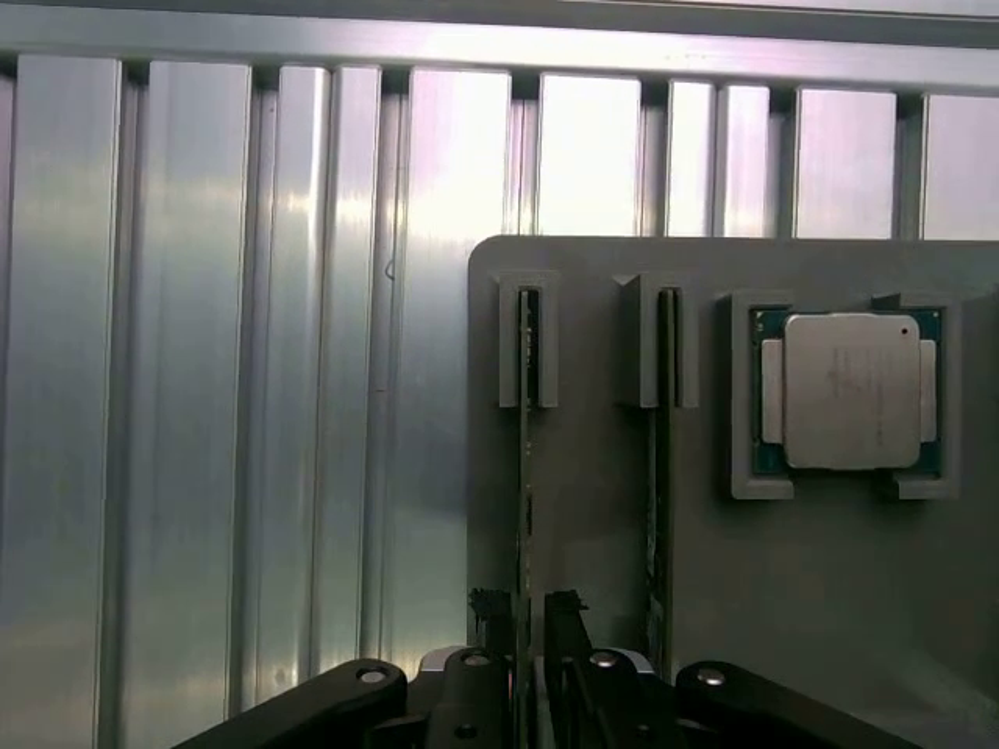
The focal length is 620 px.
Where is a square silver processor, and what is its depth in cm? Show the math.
Pixel: (851, 362)
Endpoints: (851, 314), (851, 468)
Size in pixels = 468 - 314 = 154 px
True size ≈ 4.2 cm
Distance = focal length × true size / size in pixels = 620 × 4.2 / 154 = 16.9 cm
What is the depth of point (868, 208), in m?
0.188
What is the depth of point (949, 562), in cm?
18.1
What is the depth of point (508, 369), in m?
0.161
